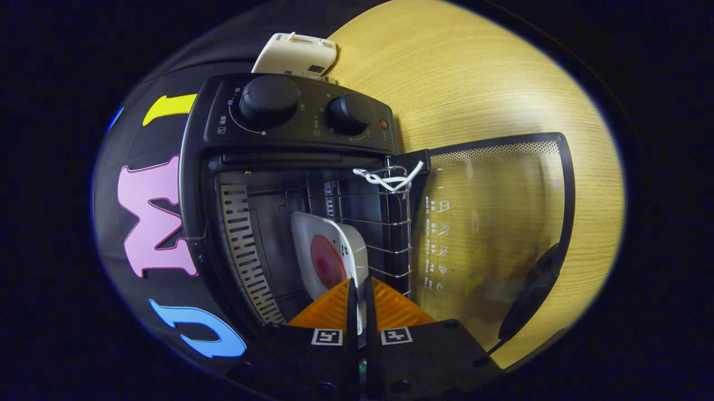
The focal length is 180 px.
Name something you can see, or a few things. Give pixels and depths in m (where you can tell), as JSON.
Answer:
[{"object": "oven", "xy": [290, 117], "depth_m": 0.083}, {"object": "rack", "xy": [384, 223]}]

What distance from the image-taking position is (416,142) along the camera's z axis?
16.4cm

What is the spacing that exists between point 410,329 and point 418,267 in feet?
0.412

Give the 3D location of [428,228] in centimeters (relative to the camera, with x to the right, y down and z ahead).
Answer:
(6.5, 2.3, 16.8)

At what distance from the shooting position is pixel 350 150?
11.7cm

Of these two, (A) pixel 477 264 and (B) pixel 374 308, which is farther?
(A) pixel 477 264

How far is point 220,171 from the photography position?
76 mm

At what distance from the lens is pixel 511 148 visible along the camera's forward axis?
9.7 cm

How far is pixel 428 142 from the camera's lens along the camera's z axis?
0.505 feet

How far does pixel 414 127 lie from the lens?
6.32 inches

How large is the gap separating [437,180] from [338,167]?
89 mm

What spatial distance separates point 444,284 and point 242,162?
206 mm

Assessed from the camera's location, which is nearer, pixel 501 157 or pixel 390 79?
pixel 501 157

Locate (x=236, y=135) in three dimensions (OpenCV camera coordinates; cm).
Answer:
(-6.2, -4.1, 6.7)

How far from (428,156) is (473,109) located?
0.068m

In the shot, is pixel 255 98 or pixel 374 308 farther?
pixel 374 308

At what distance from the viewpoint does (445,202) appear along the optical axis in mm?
151

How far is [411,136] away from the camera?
16.5cm
